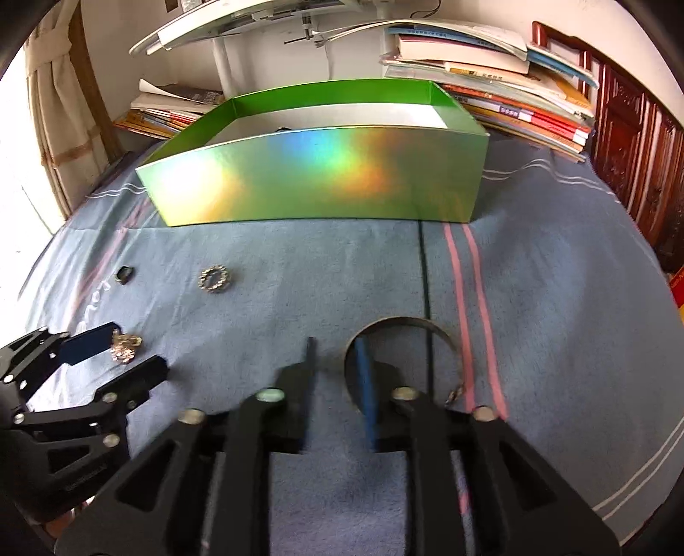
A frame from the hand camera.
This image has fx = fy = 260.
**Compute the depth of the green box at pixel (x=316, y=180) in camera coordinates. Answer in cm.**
17

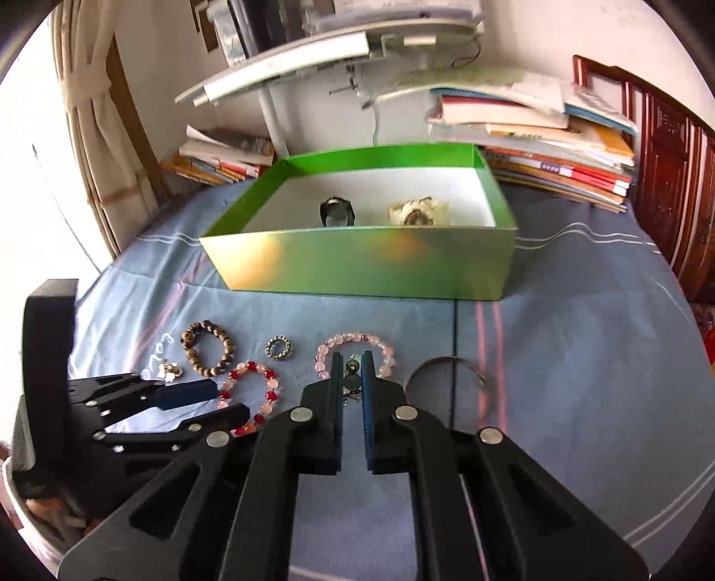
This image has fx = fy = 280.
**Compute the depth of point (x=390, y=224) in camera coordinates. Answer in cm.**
30

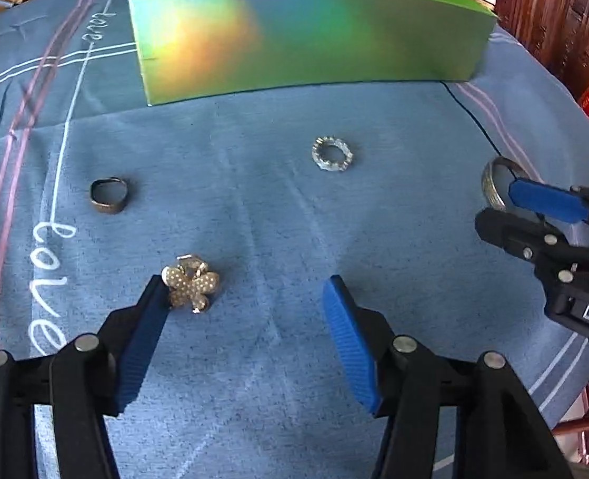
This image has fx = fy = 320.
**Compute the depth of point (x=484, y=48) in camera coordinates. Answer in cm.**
21

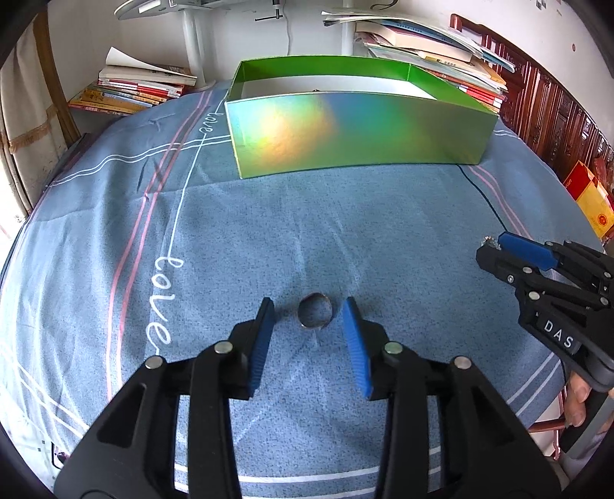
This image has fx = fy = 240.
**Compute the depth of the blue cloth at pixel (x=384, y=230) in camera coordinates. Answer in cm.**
16

